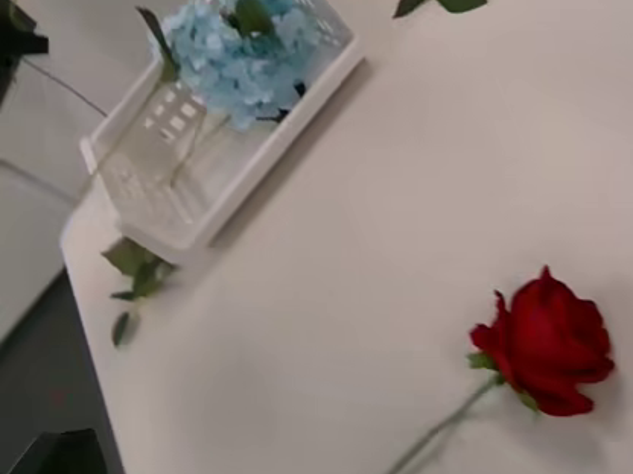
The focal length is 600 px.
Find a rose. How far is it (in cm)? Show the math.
Position in the image: (550, 347)
Edge pixels: (515, 390), (581, 300)
Size in pixels = √((581 - 515)² + (390 - 300)²) = 112 px
Real size ≈ 7.3 cm
Distance = focal length × real size / size in pixels = 600 × 7.3 / 112 = 39.1 cm
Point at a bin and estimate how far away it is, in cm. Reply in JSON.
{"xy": [151, 196], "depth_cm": 79.9}
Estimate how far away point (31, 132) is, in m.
2.087
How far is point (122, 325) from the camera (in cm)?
74.4
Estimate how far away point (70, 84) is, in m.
2.082
